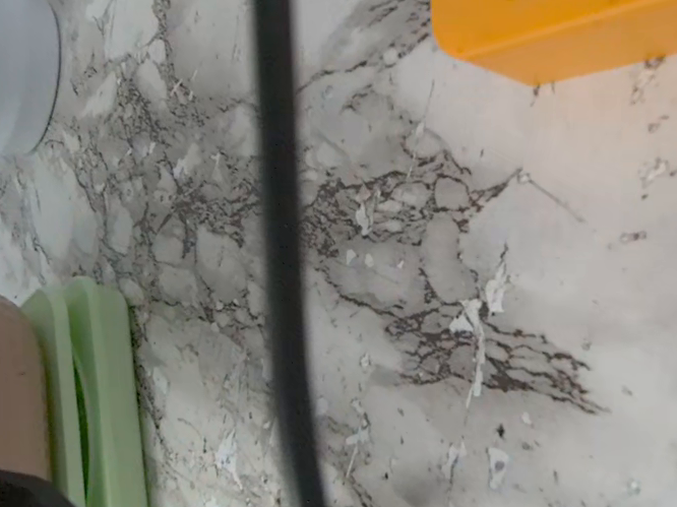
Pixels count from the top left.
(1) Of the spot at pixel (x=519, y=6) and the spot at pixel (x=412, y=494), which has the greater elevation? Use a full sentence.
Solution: Of the spot at pixel (x=519, y=6) and the spot at pixel (x=412, y=494), the spot at pixel (x=519, y=6) is higher.
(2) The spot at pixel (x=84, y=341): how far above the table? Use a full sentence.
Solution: Relative to the table, the height of the spot at pixel (x=84, y=341) is 2.4 cm.
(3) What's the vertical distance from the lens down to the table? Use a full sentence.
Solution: The lens's height over the table is 14.5 cm.
